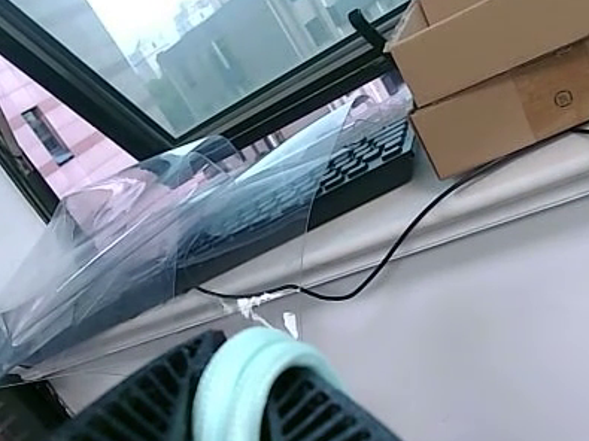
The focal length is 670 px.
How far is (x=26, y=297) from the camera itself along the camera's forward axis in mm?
643

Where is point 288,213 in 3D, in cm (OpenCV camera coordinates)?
(-0.4, -0.5, 48.5)

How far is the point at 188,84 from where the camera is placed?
33.39 inches

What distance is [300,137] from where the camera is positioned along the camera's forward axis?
608mm

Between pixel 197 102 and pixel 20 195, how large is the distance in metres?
0.250

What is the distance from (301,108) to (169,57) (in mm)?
178

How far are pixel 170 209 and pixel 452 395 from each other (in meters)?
0.302

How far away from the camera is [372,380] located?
51.0cm

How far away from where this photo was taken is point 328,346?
50.0 cm

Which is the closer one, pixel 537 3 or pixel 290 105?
pixel 537 3

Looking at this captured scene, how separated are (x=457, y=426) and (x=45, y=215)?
0.507m

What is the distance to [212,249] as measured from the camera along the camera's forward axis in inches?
19.97

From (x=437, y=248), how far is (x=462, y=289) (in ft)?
0.122

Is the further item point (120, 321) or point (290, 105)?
point (290, 105)

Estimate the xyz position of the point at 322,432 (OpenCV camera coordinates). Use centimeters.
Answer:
(0.4, 3.3, 10.2)

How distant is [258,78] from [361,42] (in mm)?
138

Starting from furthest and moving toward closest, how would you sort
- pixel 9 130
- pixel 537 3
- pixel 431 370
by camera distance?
pixel 9 130 > pixel 431 370 > pixel 537 3

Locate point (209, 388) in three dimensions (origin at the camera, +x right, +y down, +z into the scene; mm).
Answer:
(-15, 29, 114)

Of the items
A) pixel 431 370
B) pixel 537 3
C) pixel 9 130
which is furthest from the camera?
pixel 9 130

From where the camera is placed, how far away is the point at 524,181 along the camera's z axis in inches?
15.30

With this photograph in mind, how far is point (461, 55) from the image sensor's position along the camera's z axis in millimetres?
373

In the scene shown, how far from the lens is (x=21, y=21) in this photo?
0.772 m
